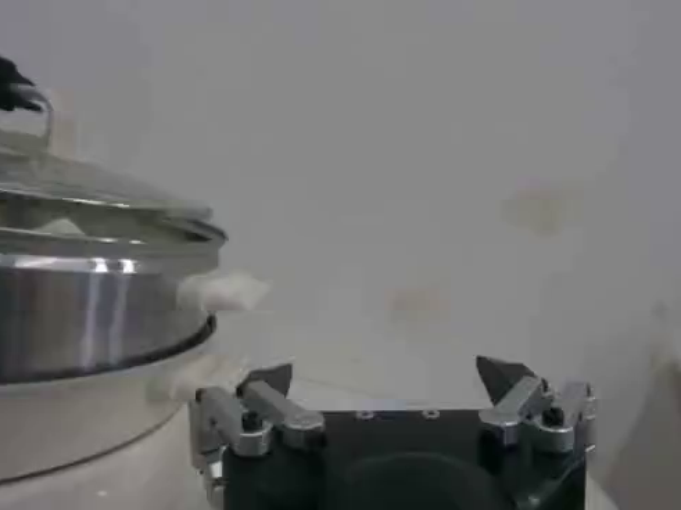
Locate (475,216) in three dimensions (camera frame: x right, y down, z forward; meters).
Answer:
(0.191, -0.054, 0.633)

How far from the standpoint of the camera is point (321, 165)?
64.4cm

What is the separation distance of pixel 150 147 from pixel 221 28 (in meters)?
0.194

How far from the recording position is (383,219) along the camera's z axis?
2.110 feet

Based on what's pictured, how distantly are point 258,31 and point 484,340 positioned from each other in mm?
540

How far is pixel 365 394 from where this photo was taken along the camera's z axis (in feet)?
2.148

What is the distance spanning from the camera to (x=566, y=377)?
2.106 ft

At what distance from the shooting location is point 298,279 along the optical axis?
0.660 metres

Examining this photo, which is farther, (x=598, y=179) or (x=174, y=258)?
(x=598, y=179)

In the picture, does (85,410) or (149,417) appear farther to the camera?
(149,417)

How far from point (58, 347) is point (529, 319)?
583 mm

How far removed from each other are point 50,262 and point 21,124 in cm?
56.9

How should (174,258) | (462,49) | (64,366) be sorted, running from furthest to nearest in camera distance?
1. (462,49)
2. (174,258)
3. (64,366)

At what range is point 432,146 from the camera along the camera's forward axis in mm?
629

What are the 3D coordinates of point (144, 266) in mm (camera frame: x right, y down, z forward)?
(-112, 7, 265)

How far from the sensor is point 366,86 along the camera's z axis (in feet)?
2.064

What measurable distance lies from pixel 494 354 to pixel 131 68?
0.659 meters

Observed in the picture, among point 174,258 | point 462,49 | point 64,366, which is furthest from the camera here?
point 462,49

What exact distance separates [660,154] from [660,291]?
0.195 meters

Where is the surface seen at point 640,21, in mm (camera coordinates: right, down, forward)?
(412, -321, 598)

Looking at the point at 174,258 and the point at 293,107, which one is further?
the point at 293,107

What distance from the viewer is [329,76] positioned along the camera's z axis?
0.632 m

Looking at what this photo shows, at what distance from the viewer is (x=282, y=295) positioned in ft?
2.179
